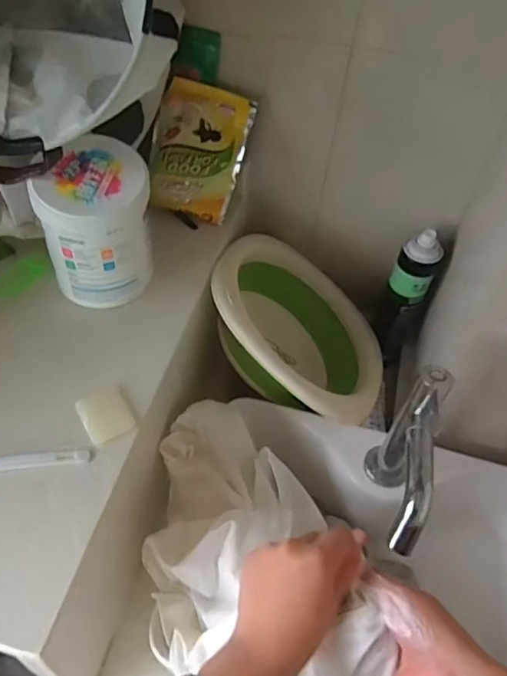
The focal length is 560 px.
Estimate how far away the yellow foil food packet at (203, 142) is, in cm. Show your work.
Edge pixels: (216, 86), (177, 211)
Actual span ~ 15.4 cm
Span in pixels = sqrt((216 - 177)**2 + (211 - 86)**2) = 131 px
Distance from the camera = focal length * actual span / span in pixels = 560 * 15.4 / 131 = 65.8 cm
